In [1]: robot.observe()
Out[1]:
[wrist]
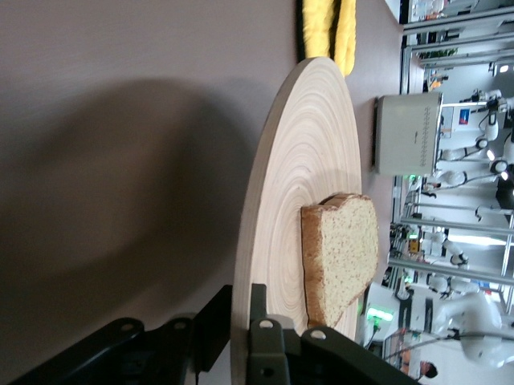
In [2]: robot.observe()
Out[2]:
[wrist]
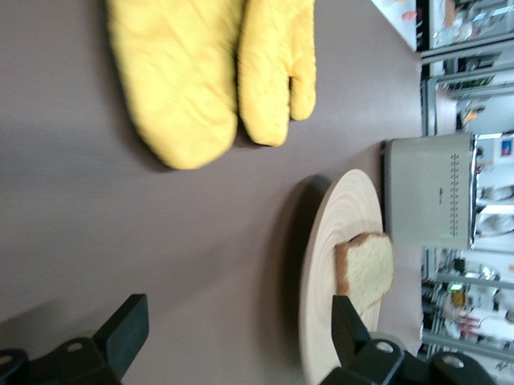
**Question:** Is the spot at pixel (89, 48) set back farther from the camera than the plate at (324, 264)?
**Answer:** No

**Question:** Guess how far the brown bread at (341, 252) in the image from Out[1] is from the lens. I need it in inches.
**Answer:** 9.9

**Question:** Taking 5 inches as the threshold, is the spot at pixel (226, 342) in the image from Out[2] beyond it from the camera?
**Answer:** Yes

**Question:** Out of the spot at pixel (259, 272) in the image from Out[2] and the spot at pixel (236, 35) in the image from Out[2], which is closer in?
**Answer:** spot at pixel (236, 35) in the image from Out[2]

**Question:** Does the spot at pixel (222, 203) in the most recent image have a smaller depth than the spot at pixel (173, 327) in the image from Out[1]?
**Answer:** No

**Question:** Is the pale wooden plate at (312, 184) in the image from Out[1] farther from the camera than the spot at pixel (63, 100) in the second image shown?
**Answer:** Yes

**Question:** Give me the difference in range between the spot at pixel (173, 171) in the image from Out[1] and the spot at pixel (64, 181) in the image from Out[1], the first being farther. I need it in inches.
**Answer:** 2.6

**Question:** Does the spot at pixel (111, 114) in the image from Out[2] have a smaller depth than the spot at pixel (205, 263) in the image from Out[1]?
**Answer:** Yes

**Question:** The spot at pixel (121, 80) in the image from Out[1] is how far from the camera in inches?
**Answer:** 7.0

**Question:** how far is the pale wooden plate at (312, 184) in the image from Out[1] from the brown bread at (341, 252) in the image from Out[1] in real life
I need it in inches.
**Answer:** 2.4

